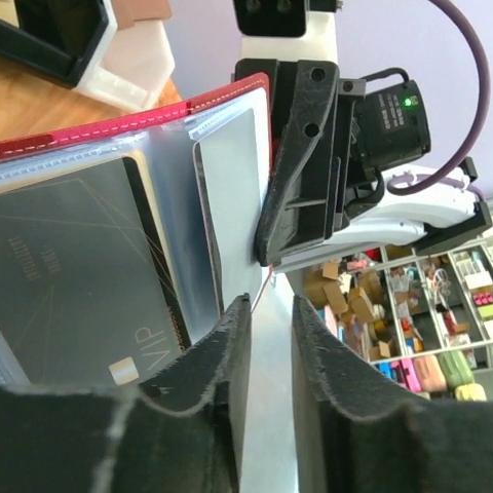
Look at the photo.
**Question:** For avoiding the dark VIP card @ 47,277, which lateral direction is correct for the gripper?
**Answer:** right

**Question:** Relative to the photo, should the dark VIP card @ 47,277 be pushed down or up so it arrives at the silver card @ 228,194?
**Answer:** up

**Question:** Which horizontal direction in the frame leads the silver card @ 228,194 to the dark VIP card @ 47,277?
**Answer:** left

